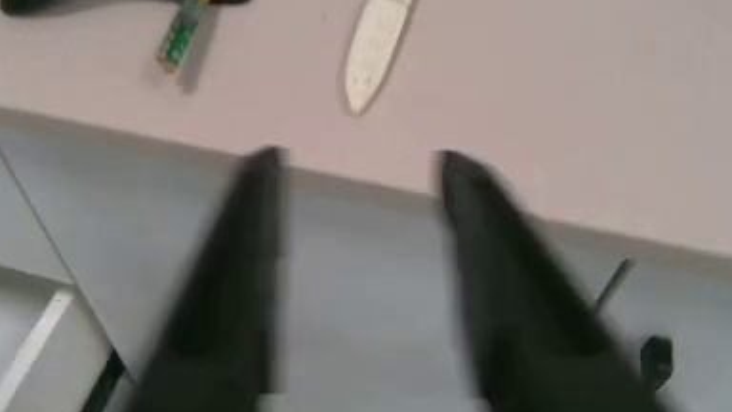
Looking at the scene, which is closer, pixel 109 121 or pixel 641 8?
pixel 109 121

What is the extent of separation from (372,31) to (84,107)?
18.1 centimetres

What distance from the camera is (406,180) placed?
329 millimetres

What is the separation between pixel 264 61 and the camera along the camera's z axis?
1.256ft

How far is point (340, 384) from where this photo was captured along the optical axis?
59.0cm

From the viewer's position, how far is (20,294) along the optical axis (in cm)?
70.9

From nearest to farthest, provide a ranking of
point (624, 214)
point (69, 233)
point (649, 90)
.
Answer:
1. point (624, 214)
2. point (649, 90)
3. point (69, 233)

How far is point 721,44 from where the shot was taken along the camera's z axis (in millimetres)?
439

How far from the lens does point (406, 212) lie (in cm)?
36.1

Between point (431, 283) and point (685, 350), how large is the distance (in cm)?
16.6

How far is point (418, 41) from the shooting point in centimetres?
41.1

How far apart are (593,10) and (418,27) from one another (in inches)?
5.24

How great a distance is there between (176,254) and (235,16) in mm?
182

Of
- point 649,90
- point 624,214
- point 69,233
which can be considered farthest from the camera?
point 69,233

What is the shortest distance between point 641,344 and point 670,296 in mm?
57

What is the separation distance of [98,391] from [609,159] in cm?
56.5

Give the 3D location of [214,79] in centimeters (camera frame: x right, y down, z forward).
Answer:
(-9.1, -7.6, 36.7)

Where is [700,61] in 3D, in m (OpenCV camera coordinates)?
(0.218, -0.095, 0.423)

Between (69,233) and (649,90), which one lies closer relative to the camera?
(649,90)

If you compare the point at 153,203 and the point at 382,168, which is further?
the point at 153,203

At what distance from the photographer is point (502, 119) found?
1.201ft

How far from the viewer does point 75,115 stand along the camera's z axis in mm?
336

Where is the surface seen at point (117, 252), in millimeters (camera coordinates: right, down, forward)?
(-196, 37, 480)
